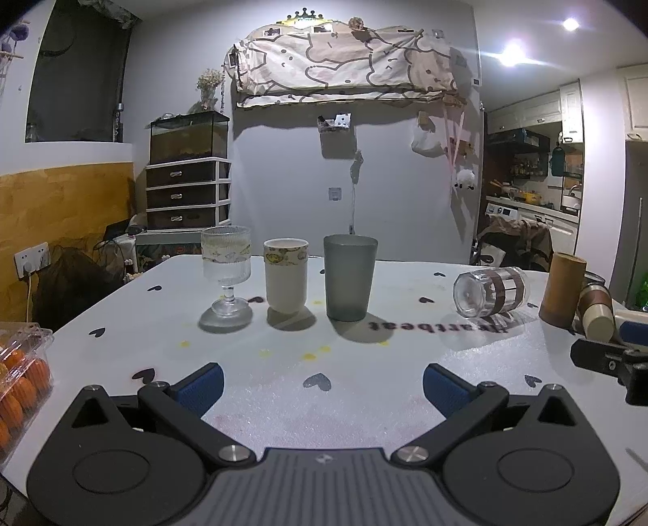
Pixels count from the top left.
Looking at this photo, what's the depth of the spot at pixel (284, 262) in millimeters? Digits only.
398

How far does the camera sit from the spot at pixel (379, 418) in millimeters? Digits only.
247

How far is the spot at pixel (192, 230) from where the picture was taken in millimeters? Digits only.
1052

